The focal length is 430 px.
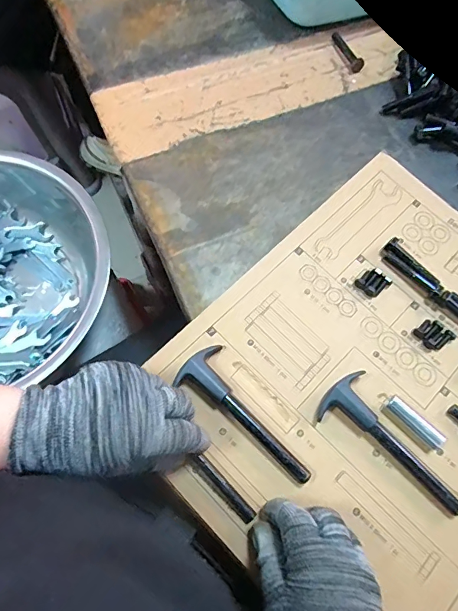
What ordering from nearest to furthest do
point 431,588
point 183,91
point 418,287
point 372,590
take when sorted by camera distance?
point 372,590, point 431,588, point 418,287, point 183,91

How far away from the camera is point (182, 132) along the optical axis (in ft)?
1.566

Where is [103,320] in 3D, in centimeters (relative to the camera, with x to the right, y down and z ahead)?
(-17.5, 2.1, 60.2)

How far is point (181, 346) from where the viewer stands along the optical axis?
369mm

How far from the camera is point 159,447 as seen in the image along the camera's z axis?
0.910 ft

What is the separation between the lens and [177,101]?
0.494 metres

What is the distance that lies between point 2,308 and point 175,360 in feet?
1.210

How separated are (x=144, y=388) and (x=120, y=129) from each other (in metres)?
0.319

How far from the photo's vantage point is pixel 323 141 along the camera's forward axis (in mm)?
482

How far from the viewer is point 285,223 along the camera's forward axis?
44.1cm

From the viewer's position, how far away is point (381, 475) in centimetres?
34.4

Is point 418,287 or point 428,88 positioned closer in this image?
point 418,287

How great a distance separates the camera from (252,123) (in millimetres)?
488

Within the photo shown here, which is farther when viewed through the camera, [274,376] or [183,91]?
[183,91]

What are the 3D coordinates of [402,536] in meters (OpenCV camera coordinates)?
(0.131, 0.175, 0.327)

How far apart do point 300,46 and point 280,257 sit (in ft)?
1.019

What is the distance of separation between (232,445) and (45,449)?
141 mm

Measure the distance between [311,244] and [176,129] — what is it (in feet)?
0.666

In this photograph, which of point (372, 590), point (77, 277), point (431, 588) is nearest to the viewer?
point (372, 590)

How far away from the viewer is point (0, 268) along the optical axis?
62.5cm

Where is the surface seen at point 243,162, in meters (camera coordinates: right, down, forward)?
(0.016, -0.155, 0.466)

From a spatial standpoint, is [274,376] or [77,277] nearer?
[274,376]

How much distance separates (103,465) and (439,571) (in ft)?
0.845
